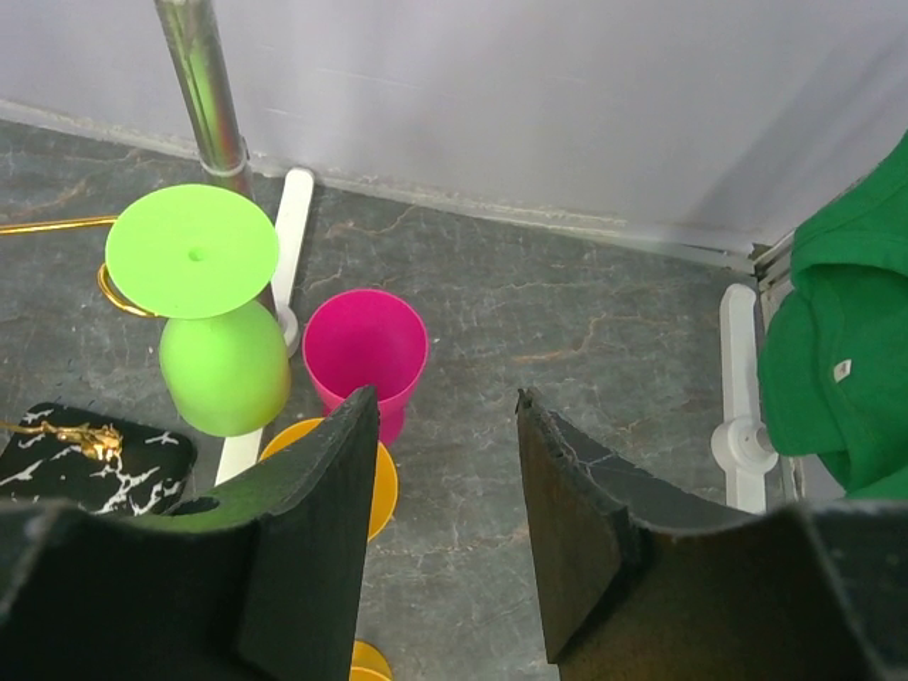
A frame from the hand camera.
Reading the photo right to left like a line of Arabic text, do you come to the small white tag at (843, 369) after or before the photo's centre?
before
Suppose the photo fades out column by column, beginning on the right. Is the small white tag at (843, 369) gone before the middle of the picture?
yes
